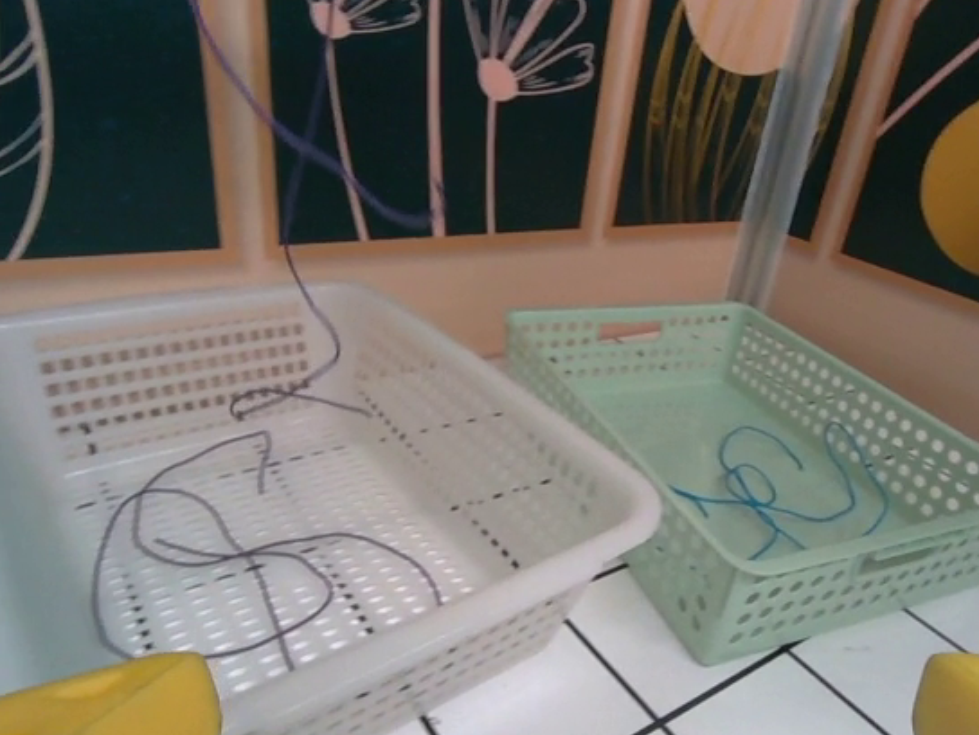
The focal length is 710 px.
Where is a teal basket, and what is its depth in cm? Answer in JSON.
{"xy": [657, 379], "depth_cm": 67.8}
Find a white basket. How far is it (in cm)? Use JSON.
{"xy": [458, 469], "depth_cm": 45.3}
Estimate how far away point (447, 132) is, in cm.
60.8
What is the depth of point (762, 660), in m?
0.399
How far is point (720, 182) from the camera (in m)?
0.828
